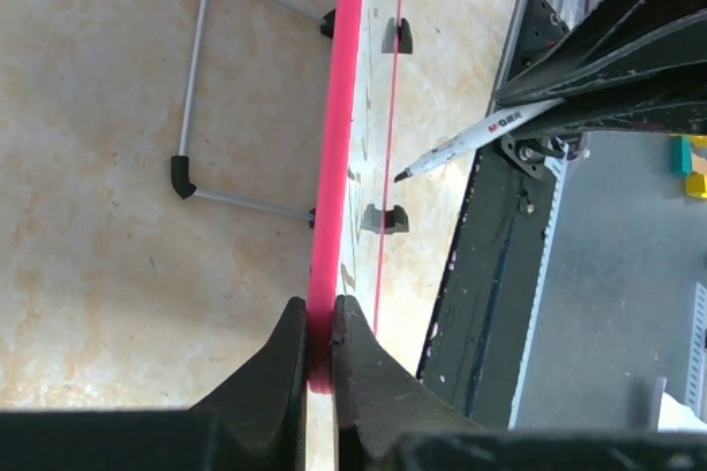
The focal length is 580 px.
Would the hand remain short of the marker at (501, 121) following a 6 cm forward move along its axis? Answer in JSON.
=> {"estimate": true}
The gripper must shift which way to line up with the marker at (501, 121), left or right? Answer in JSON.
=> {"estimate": "right"}
